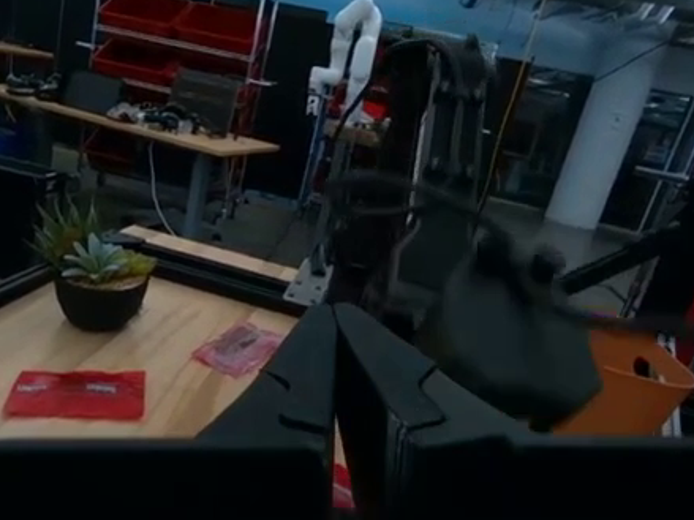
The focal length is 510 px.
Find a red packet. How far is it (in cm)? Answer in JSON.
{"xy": [73, 394], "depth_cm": 44.8}
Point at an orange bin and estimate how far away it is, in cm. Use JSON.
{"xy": [648, 383], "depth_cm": 43.8}
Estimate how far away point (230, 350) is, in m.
0.575
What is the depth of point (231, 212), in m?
3.681
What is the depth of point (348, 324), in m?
0.093
